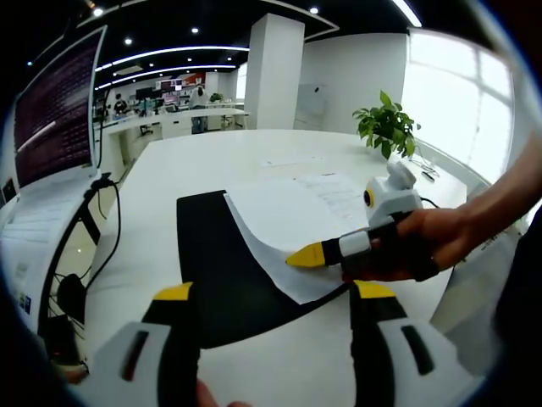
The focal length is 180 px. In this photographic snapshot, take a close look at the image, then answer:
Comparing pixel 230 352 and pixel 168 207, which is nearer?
pixel 230 352

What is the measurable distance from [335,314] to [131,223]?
397 millimetres

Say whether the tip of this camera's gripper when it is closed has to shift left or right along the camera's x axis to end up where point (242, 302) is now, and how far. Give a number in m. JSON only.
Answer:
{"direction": "left", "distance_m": 0.042}

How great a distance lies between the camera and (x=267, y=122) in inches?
109.73

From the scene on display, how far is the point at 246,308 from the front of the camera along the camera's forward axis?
19.1 cm

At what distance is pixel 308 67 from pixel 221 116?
8.996 ft

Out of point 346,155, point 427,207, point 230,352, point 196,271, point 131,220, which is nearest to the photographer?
point 230,352

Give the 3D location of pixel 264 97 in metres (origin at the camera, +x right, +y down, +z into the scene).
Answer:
(-0.138, -1.700, 2.494)

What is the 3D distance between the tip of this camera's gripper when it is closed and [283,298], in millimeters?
111

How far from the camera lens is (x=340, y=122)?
2736 mm

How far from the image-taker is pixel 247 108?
9.284ft

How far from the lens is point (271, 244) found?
0.282 m

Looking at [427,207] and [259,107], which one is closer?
[427,207]

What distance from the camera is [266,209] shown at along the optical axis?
0.358 meters

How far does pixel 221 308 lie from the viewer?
0.186 meters

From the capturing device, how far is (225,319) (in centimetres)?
17.4

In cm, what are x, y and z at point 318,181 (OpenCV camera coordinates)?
(12.4, -6.0, 47.5)

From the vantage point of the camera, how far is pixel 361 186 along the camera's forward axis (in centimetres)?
51.0

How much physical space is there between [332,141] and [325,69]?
2.693 metres

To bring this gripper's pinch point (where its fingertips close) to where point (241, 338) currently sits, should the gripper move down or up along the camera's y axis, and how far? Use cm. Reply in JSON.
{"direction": "down", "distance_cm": 9.2}

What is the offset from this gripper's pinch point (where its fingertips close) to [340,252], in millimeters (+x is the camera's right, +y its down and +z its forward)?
(69, -6, 63)

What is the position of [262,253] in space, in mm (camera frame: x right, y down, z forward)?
(-17, 77, 265)

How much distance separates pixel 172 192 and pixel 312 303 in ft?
1.280

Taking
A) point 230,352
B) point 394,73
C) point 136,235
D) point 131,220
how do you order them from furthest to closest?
point 394,73 → point 131,220 → point 136,235 → point 230,352

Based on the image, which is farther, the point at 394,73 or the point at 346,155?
the point at 394,73

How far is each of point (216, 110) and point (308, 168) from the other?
247.2cm

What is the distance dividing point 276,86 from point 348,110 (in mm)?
1253
